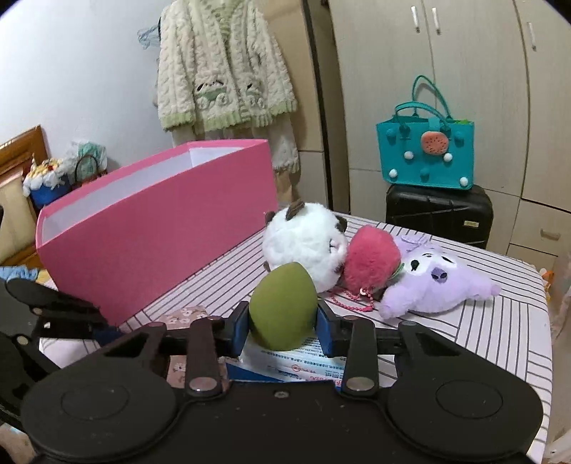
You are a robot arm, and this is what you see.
Could you estimate how far the point at <140, 268> is from the camera?
A: 0.419 m
B: 0.230 m
C: 0.126 m
=> B
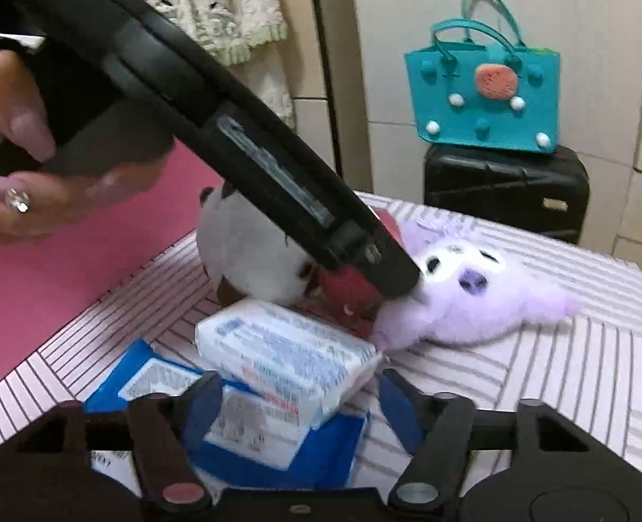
Could you estimate how far the point at <215, 262> is from the camera?
A: 0.205 m
B: 0.120 m
C: 0.351 m
D: 0.070 m
=> A
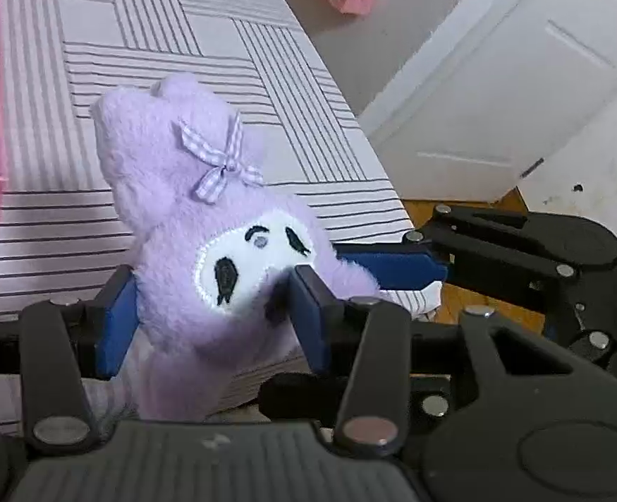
Could you estimate how far the point at <236, 364> is from the camera?
A: 0.091 m
B: 0.052 m
C: 0.161 m
D: 0.029 m
=> C
